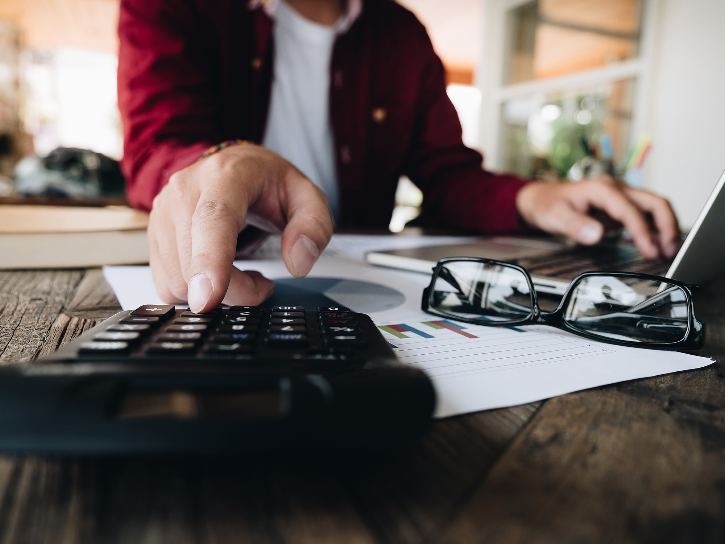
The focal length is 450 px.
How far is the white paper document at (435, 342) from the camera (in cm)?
27.0
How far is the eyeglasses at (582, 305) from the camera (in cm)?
31.7
